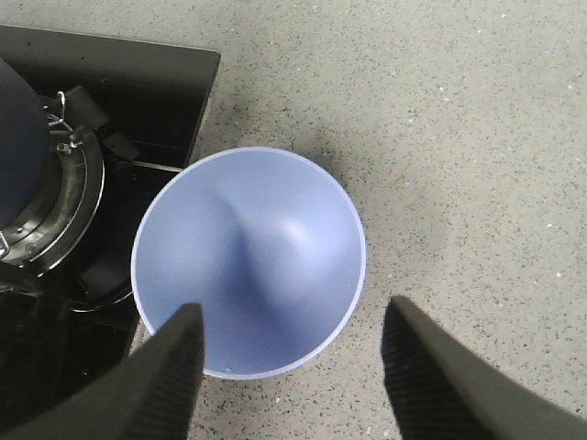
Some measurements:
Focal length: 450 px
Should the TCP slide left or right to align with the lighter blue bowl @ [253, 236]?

Looks like left.

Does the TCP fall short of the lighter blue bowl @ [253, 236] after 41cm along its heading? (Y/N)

N

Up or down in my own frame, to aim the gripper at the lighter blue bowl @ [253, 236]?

You'd move down.

